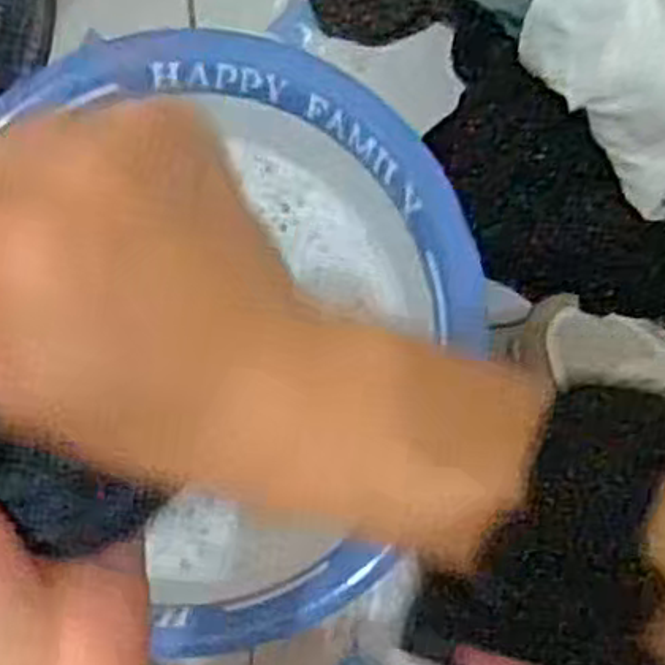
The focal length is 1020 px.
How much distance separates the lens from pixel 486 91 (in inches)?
26.09

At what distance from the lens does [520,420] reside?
208 millimetres

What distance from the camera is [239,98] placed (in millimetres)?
657

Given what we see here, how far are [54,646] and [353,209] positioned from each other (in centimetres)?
50.2

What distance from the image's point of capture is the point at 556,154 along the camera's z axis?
2.196 feet

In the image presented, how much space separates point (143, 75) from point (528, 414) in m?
0.48

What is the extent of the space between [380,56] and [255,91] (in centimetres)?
13.2

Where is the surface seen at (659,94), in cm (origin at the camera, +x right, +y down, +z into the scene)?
(15.8, -11.2, 54.2)

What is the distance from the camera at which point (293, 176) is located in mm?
686

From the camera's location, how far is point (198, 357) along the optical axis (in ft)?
0.69

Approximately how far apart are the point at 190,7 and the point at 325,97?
20.0cm

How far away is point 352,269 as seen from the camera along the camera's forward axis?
27.11 inches

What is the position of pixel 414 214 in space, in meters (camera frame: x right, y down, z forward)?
(0.046, -0.065, 0.619)

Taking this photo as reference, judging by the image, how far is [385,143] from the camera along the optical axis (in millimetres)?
620

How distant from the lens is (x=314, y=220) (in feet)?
2.25

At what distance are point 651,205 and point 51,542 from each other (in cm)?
43.3

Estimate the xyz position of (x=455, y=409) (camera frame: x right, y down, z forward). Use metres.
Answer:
(0.025, 0.016, 0.212)
